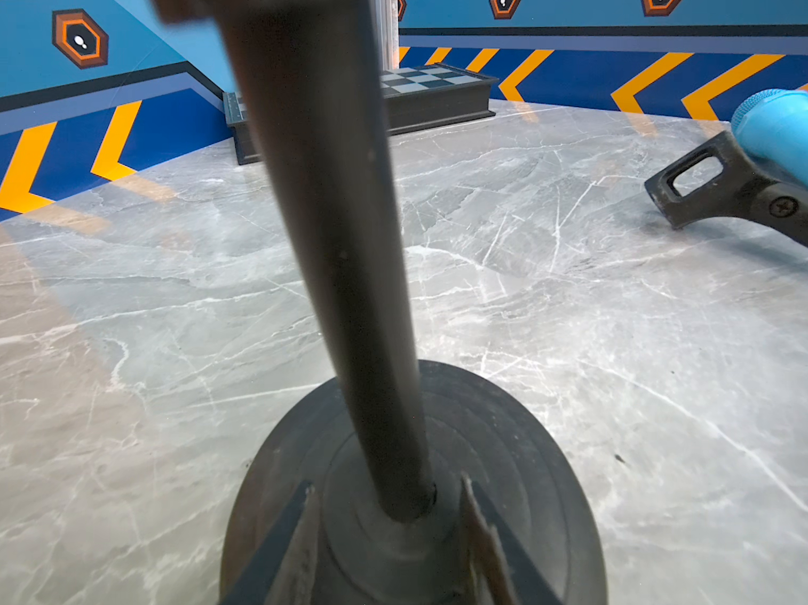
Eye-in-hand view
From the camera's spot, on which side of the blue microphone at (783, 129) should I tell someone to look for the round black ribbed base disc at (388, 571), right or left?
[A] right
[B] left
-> [B]
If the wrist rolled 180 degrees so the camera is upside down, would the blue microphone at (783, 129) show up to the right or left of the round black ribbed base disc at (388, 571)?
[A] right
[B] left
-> [B]
